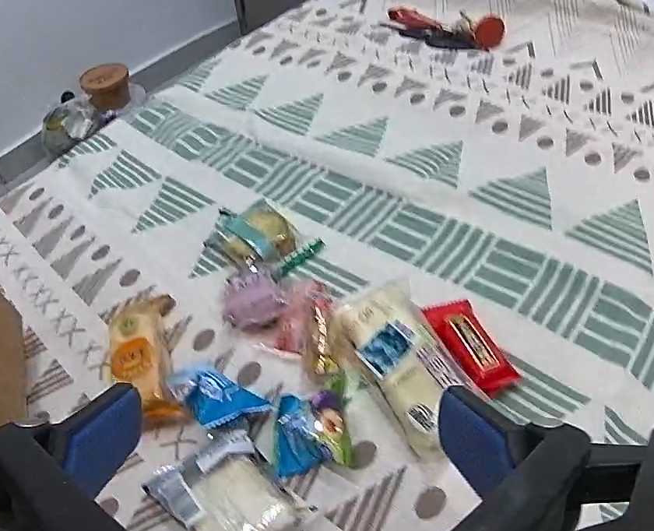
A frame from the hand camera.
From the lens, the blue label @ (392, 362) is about 323 mm away.
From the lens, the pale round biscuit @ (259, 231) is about 433 mm away.
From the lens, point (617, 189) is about 428 mm away.
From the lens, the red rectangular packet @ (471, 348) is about 327 mm away.
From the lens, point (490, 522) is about 66 mm away.
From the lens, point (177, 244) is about 465 mm away.
